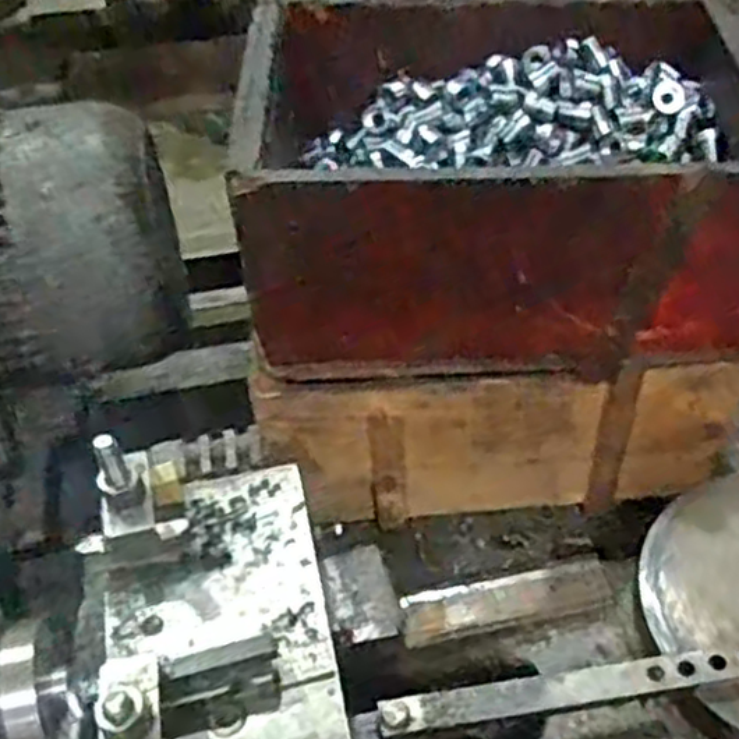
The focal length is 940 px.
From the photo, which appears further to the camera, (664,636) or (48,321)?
(48,321)

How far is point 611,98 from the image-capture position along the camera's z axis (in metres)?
0.67

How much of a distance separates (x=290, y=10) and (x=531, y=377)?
328mm

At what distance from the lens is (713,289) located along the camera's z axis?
595 millimetres

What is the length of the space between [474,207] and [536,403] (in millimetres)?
180

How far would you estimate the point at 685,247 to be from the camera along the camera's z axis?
573mm

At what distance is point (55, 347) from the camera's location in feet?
2.21

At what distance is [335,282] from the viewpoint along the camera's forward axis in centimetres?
59.9

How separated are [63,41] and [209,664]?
114.6cm

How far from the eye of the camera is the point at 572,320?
2.028ft

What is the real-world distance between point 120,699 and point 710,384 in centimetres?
46.4

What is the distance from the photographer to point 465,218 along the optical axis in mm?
566

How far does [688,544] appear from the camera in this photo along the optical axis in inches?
22.22

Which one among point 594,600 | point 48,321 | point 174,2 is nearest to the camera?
point 594,600

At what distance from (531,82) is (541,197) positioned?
15.7 centimetres

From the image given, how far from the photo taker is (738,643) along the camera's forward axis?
0.51m

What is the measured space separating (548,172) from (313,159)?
235 mm

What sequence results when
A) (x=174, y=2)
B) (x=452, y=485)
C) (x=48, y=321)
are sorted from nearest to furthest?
(x=48, y=321)
(x=452, y=485)
(x=174, y=2)

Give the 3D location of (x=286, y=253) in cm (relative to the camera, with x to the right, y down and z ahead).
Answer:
(-4.9, -7.0, 57.9)

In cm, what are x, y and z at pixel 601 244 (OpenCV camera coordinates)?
(14.3, -7.7, 57.3)

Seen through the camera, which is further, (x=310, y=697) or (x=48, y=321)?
(x=48, y=321)

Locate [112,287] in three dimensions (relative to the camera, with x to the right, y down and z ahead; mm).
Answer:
(-175, -55, 670)

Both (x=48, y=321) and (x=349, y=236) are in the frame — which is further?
(x=48, y=321)
